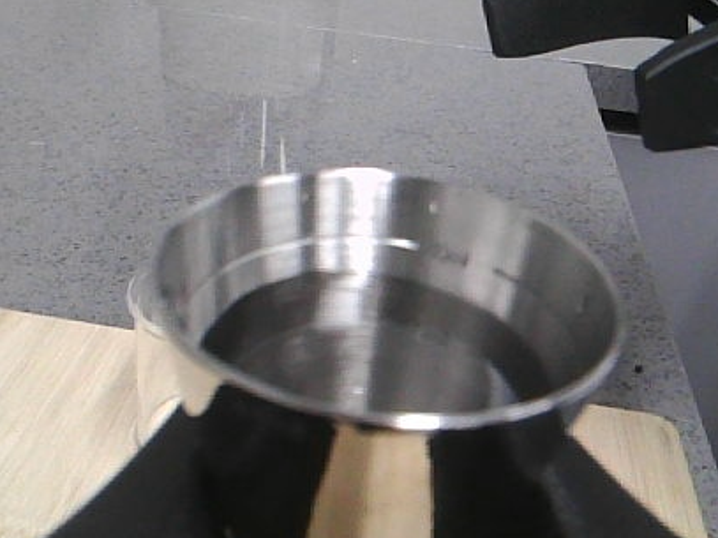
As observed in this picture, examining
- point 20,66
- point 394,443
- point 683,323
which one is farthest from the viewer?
point 683,323

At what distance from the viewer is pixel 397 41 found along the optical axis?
2.399 ft

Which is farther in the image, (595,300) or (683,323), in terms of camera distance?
(683,323)

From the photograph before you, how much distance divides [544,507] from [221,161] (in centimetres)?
44.4

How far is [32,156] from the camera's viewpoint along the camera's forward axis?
488 mm

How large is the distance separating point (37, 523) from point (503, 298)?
213 millimetres

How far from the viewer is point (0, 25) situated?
0.652 meters

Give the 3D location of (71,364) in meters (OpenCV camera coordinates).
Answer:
(-0.104, 0.034, 0.322)

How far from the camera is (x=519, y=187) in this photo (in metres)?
0.524

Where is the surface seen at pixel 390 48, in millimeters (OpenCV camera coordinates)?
(27, -184, 712)

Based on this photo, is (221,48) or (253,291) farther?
(221,48)

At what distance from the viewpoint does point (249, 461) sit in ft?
0.247

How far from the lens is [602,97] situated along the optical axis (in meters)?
0.748

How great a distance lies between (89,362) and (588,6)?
21.5 centimetres

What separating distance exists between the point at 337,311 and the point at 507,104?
1.847ft

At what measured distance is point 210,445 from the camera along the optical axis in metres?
0.090

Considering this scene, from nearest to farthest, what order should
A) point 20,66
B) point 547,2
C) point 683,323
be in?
point 547,2
point 20,66
point 683,323

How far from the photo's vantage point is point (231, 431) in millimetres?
74

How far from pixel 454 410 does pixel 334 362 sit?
0.56 inches

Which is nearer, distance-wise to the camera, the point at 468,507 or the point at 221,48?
the point at 468,507

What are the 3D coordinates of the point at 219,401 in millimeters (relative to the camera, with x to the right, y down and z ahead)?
(-11, 11, 72)

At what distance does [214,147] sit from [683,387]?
296 mm

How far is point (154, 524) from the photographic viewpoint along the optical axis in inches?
3.11
